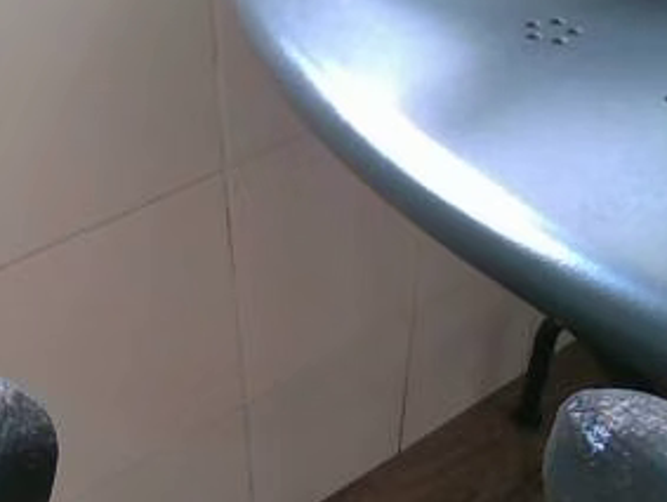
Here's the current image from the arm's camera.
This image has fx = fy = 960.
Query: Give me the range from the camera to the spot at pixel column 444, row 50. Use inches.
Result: 12.7in
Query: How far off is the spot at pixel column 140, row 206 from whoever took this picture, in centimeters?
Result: 62.0cm
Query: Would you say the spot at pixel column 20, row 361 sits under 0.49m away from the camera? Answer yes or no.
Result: no
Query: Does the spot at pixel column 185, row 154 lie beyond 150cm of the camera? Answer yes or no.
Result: no
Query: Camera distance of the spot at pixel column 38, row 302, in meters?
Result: 0.606m
